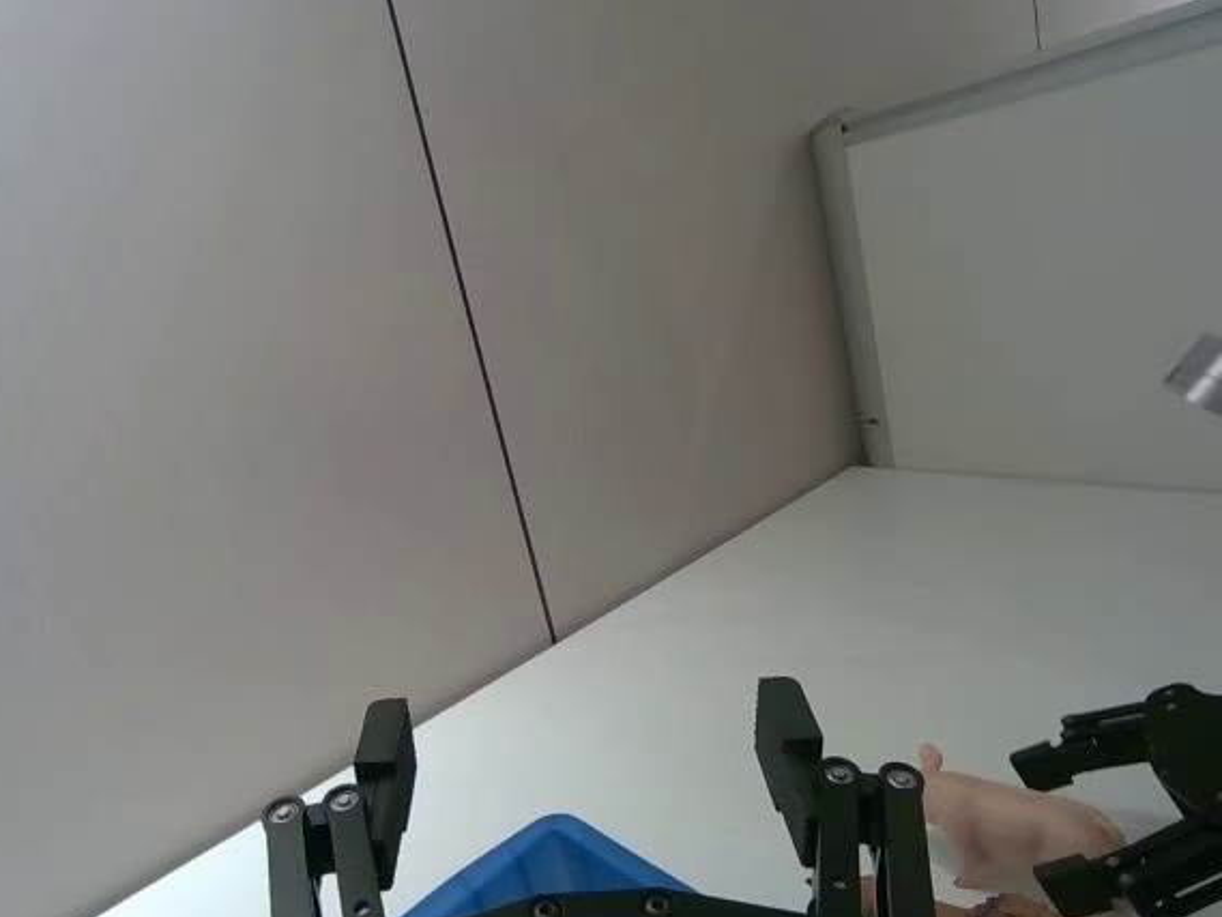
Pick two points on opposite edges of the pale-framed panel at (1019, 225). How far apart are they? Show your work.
Physical span: about 33.2 cm
Edges: (1019, 71), (1019, 475)
Span in pixels = 475 - 71 = 404 px
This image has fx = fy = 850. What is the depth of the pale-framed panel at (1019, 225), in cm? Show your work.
Distance from the camera = focal length * physical span / span in pixels = 850 * 33.2 / 404 = 69.9 cm
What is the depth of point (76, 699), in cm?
46.7
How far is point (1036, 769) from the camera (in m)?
0.359
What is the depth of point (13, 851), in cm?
45.0
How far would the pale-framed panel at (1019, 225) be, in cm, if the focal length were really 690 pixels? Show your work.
Distance from the camera = focal length * physical span / span in pixels = 690 * 33.2 / 404 = 56.7 cm
